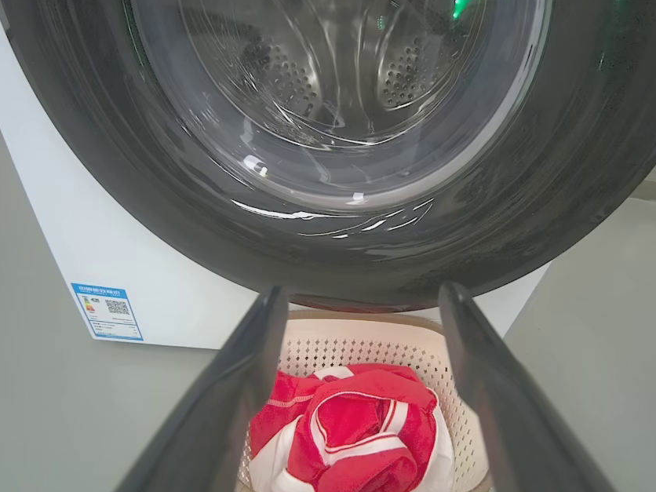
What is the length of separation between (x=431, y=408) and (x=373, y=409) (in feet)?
0.205

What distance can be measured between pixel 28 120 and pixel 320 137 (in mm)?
253

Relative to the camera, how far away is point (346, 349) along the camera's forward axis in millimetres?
501

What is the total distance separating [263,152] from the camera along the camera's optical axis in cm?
36.8

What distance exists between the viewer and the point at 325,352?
50.0 centimetres

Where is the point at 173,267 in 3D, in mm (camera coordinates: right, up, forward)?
(-173, -24, 446)

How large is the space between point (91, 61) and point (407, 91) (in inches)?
9.91

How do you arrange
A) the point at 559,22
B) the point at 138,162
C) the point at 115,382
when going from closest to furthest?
the point at 559,22 → the point at 138,162 → the point at 115,382

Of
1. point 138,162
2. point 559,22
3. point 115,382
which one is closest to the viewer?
point 559,22

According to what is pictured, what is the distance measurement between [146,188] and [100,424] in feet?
1.040

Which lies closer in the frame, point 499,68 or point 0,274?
point 499,68

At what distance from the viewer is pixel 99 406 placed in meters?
0.495

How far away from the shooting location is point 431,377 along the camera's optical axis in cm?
48.3

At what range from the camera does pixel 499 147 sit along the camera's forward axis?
0.972 feet

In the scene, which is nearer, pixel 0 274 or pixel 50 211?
pixel 50 211

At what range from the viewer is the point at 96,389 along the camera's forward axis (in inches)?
20.18

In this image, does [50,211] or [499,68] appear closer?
[499,68]

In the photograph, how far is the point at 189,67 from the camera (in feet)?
1.073

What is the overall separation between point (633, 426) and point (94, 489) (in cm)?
69.5

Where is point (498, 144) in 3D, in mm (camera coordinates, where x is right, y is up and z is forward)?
(139, 82, 296)

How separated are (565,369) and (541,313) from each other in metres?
0.118

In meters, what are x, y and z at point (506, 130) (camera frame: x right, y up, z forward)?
(0.143, 0.092, 0.289)

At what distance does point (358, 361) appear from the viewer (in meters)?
0.509
